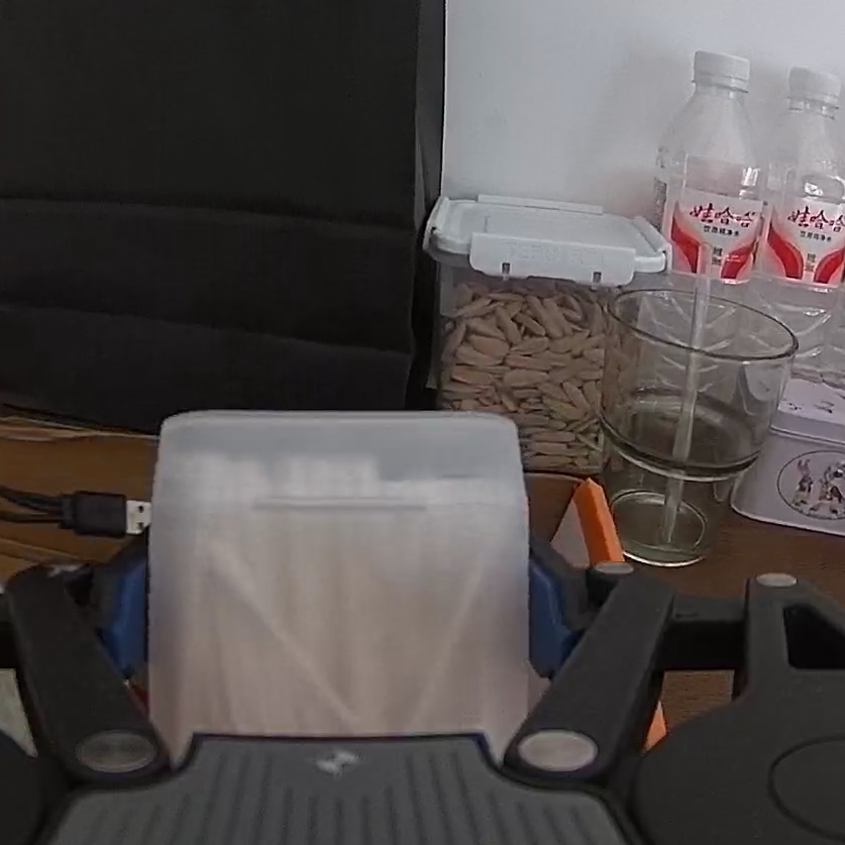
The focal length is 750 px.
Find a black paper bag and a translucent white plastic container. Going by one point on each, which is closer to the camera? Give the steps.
Black paper bag: at (212, 182), depth ~ 36.9 cm
Translucent white plastic container: at (340, 565), depth ~ 10.3 cm
Comparison: 10.3 < 36.9
Answer: translucent white plastic container
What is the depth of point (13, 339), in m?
0.430
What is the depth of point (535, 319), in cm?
35.5
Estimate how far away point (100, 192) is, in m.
0.387
